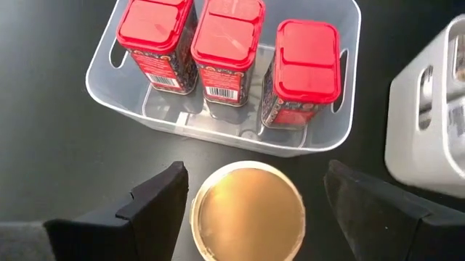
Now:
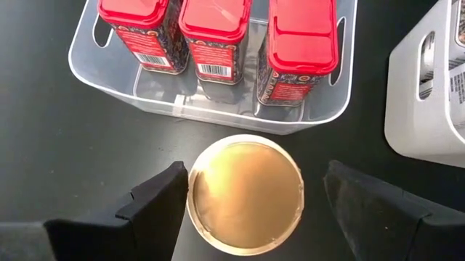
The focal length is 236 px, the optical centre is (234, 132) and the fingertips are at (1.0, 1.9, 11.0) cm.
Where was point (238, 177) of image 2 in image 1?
[241, 202]
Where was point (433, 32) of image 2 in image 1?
[431, 67]
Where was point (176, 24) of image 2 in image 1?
[187, 49]
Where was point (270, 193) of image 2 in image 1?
[272, 218]
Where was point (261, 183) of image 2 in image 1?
[263, 208]
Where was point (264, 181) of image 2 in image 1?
[267, 206]
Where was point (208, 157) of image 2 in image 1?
[213, 182]
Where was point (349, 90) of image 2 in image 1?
[350, 120]
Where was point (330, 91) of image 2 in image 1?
[332, 118]
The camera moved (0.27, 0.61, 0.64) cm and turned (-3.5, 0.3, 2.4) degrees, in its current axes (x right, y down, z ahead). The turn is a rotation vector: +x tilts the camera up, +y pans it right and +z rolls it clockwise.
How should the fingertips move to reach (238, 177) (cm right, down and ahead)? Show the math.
Same point in image 1: (241, 202)
Lens distortion: small
Without the rotation = (241, 202) rotated by (3.5, -0.3, -2.4) degrees = (242, 186)
Shift in y = 186 - 177 = 9 px, too small to triangulate
Depth by eye: about 11.6 cm
Right of the camera = (x - centre x) * depth / focal length = (238 - 234) * 11.6 / 236 = 0.2 cm
Down from the camera = (y - centre y) * depth / focal length = (177 - 132) * 11.6 / 236 = 2.2 cm
From the fingertips = (right, down, depth) - fingertips = (0.2, 2.2, 11.6) - (1.0, 1.9, 11.0) = (-0.8, 0.3, 0.6) cm
If I closed now, would that point be between the fingertips? maybe
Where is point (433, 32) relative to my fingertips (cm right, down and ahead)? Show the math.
Same point in image 1: (431, 67)
Lens distortion: small
Without the rotation = (431, 67) rotated by (3.5, -0.3, -2.4) degrees = (430, 43)
Shift in y = 43 - 32 = 11 px
Pixels from centre = 43 - 132 = -89 px
Depth = (focal length * move down - pixels from centre * move ahead) / shift = (236 * 0.61 - (-89) * 0.64) / 11 = (143.96 - (-56.96)) / 11 = 200.92 / 11 = 18.3 cm
Right of the camera: about 15.6 cm
Down from the camera: about -7.9 cm
From the fingertips = (right, down, depth) - fingertips = (15.6, -7.9, 18.3) - (1.0, 1.9, 11.0) = (14.6, -9.8, 7.3) cm
If I closed now, would that point be between the fingertips? no
